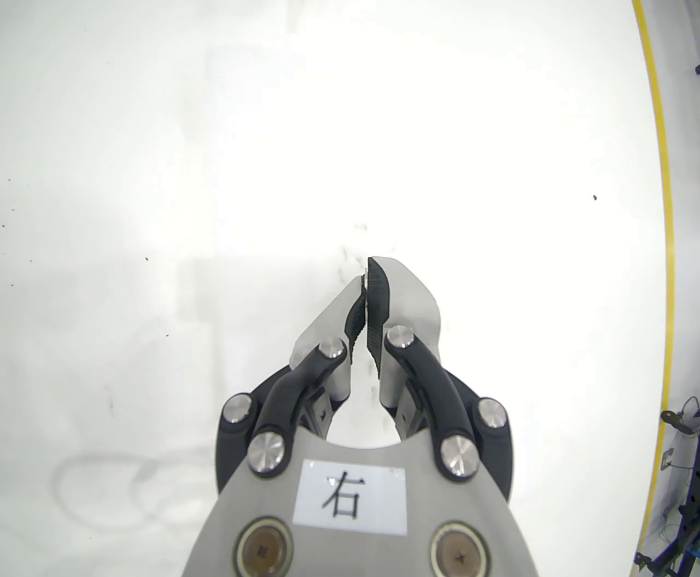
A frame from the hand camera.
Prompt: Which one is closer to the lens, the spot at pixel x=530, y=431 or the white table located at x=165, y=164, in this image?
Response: white table located at x=165, y=164

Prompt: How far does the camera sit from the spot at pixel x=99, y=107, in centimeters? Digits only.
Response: 12.8

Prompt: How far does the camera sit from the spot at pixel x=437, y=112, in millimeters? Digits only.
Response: 163

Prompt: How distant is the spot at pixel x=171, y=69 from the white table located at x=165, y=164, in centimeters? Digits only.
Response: 5.6

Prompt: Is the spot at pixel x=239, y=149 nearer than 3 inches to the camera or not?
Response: no

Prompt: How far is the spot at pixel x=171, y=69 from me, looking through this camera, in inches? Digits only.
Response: 5.3

